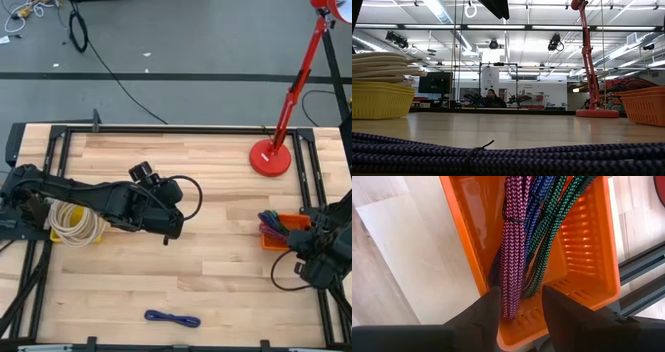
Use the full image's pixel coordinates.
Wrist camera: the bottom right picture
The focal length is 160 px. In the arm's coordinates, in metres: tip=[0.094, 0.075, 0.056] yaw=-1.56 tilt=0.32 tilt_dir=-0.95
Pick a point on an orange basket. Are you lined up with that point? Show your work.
Orange basket: at (587, 234)
Going straight down, the gripper lands at: (516, 286)
Error right in the image ≈ 0.074 m
Error up in the image ≈ 0.040 m
Image right, in the arm's axes = (cos(yaw), sin(yaw)) = (cos(-1.56), sin(-1.56)) = (0.011, -1.000)
Image up, in the arm's axes = (-sin(yaw), cos(yaw)) = (1.000, 0.011)
Move = error right × image right + error up × image up = 0.074 × (0.011, -1.000) + 0.040 × (1.000, 0.011) = (0.041, -0.074) m
Goal = tip + move = (0.094, 0.075) + (0.041, -0.074) = (0.135, 0.001) m
Length of the move = √(0.041² + (-0.074)²) = 0.085 m
Lined up (within 0.02 m)? 0.085 ≥ 0.02, so no
